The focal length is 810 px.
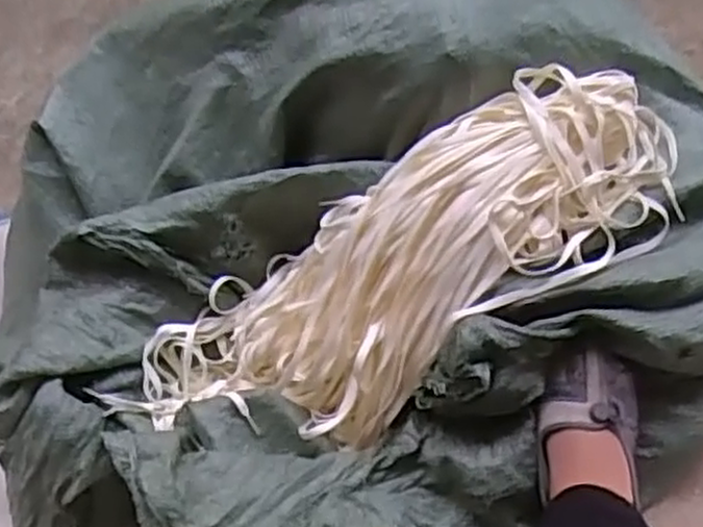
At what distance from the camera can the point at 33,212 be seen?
845 millimetres

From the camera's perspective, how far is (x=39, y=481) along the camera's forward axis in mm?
742

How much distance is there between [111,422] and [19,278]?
0.221 m

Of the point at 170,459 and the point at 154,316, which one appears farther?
the point at 154,316

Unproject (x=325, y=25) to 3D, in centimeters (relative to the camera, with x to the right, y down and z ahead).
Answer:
(-2.5, -22.8, 77.7)

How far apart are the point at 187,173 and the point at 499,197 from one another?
0.325 metres

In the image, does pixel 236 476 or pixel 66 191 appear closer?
pixel 236 476

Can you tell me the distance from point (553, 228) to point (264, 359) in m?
0.307

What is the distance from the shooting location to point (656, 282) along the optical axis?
0.683 meters

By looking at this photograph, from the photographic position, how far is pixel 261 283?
2.719ft

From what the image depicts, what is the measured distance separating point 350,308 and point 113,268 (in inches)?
10.31

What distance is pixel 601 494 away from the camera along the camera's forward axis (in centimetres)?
65.8

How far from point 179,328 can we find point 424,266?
0.263 m

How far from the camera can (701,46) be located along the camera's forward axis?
49.85 inches

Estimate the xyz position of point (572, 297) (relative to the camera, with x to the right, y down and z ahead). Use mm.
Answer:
(185, 28, 687)

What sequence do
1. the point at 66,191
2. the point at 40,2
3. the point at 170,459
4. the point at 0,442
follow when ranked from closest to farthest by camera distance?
the point at 170,459 → the point at 0,442 → the point at 66,191 → the point at 40,2

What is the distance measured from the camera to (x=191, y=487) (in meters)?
0.675

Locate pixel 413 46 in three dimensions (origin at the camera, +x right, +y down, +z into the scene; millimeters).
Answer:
(56, -197, 739)

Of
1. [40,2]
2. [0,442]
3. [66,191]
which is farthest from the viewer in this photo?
[40,2]

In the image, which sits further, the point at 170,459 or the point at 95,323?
the point at 95,323

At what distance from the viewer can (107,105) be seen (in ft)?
2.803

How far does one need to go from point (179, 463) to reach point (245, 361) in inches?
6.05

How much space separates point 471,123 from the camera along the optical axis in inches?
29.40
